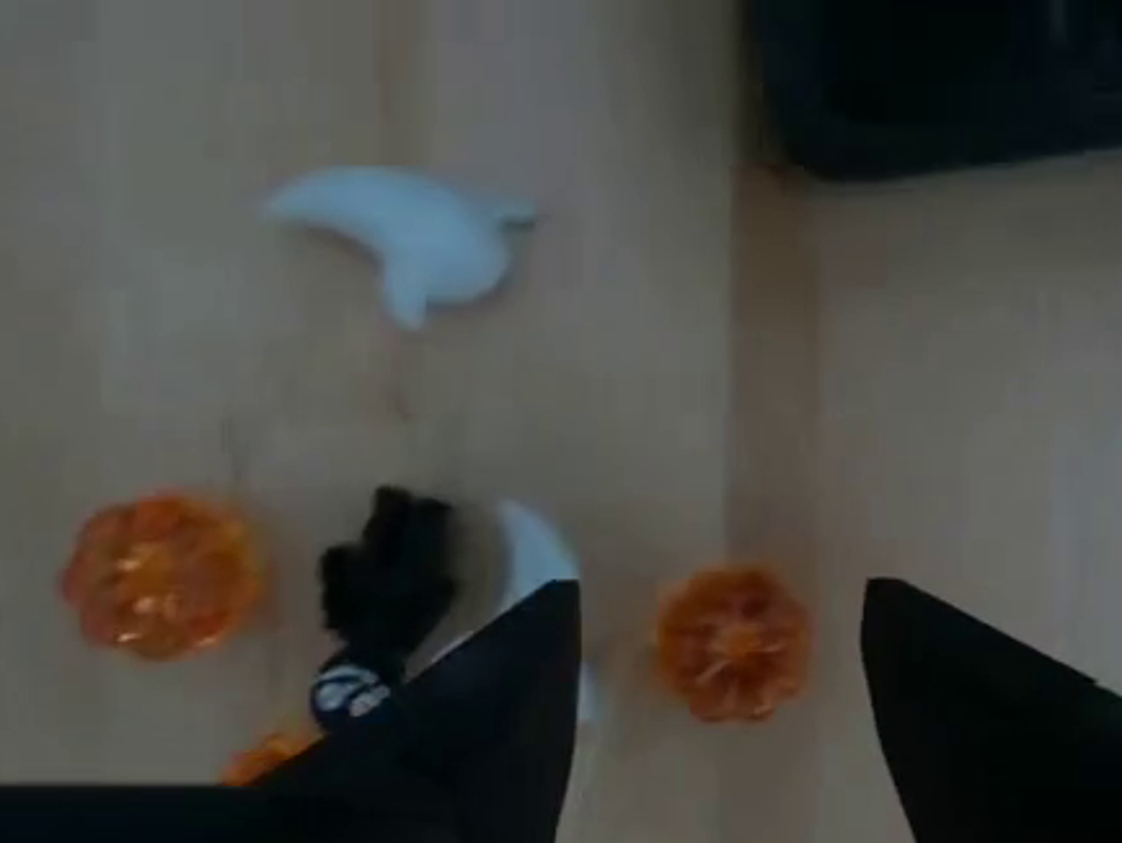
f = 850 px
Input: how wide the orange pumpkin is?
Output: I'd put it at 2.3 centimeters.
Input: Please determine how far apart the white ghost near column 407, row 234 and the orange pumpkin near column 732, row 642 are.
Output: About 7.6 centimeters.
